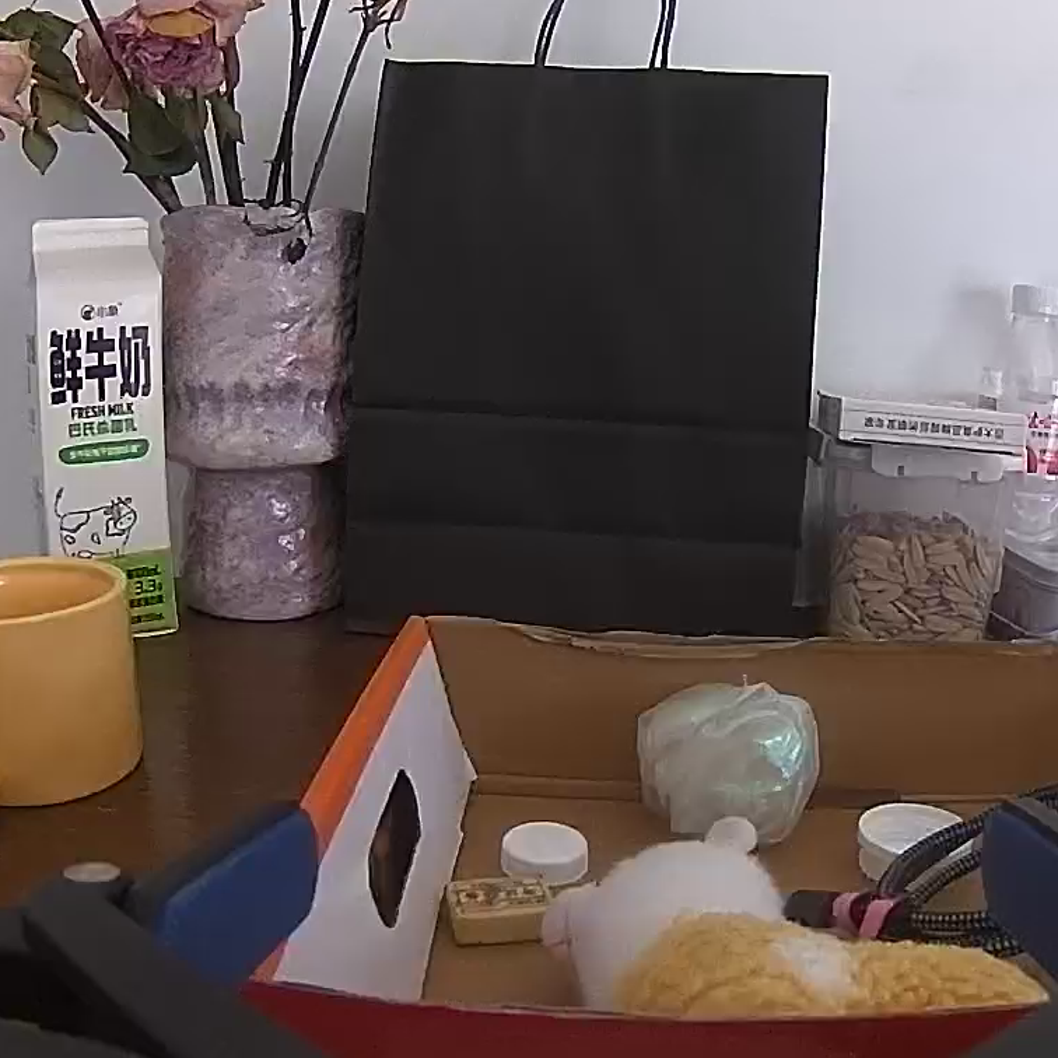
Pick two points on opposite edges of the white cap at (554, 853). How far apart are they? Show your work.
Actual span: about 2.9 cm
Edges: (501, 853), (588, 853)
Span in the image = 588 - 501 = 87 px
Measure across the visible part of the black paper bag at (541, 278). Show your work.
Actual span: about 25.0 cm
Edges: (363, 269), (814, 293)
Span in the image = sqrt((814 - 363)^2 + (293 - 269)^2) = 452 px
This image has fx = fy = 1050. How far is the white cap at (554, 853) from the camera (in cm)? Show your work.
Distance from the camera = focal length * actual span / span in the image = 1050 * 2.9 / 87 = 35.0 cm
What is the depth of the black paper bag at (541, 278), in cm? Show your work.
Distance from the camera = focal length * actual span / span in the image = 1050 * 25.0 / 452 = 58.1 cm
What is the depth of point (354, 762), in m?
0.264
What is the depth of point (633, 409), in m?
0.570
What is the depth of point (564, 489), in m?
0.579
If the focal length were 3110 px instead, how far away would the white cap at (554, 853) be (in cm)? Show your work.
Distance from the camera = focal length * actual span / span in the image = 3110 * 2.9 / 87 = 103.7 cm
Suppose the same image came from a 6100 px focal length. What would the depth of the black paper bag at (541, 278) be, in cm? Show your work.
Distance from the camera = focal length * actual span / span in the image = 6100 * 25.0 / 452 = 337.4 cm
